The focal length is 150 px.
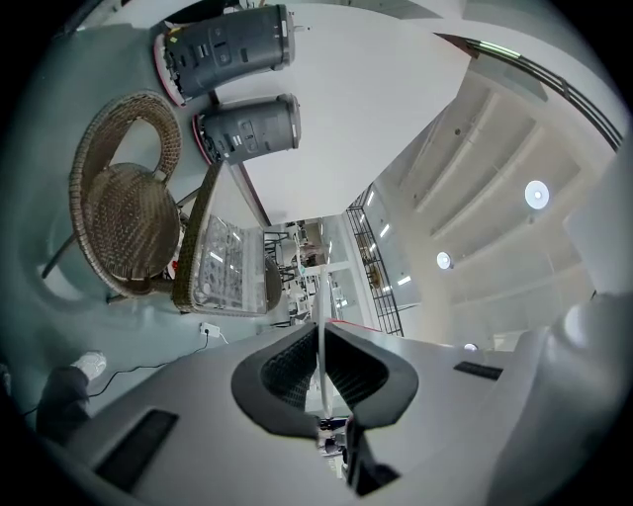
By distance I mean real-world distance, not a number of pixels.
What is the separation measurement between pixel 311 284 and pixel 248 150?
13.676 ft

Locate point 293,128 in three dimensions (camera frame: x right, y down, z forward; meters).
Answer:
(-0.232, -1.156, 1.159)

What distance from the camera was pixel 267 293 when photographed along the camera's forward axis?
117.5cm

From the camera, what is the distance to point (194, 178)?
41.56 inches

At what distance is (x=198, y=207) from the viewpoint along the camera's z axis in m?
0.394

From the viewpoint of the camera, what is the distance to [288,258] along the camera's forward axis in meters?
2.376

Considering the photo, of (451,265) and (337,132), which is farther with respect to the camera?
(451,265)

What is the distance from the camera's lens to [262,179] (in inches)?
93.23

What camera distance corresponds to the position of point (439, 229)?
4.691 metres

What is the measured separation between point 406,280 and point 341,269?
10.451ft

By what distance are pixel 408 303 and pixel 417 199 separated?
4.524 metres

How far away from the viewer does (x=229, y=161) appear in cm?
132.0

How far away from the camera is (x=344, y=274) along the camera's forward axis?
5412 mm

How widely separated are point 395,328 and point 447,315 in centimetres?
220.1

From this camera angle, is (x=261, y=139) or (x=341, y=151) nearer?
(x=261, y=139)

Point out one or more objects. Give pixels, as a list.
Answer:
- plate (322, 317)

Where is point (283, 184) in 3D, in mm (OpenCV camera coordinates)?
(-637, -1243, 2574)

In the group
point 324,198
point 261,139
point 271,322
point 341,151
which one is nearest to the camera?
point 261,139
